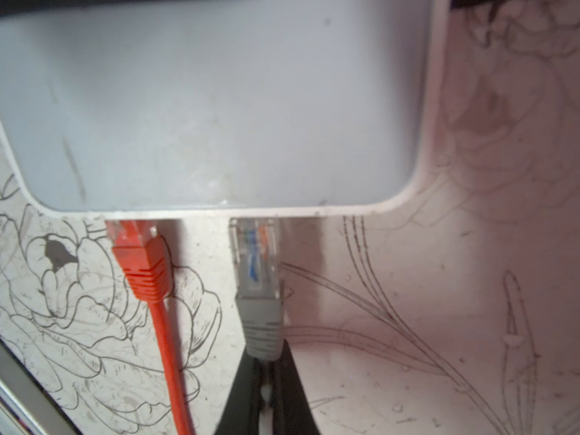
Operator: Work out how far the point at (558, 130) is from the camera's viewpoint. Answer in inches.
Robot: 2.7
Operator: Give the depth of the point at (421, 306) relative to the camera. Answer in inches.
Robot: 3.5
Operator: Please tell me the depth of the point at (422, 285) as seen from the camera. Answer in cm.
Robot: 8.7
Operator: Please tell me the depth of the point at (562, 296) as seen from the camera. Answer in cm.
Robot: 8.4
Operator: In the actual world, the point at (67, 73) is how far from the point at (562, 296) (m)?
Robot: 0.142
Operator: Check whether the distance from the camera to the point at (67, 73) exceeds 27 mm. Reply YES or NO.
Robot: YES
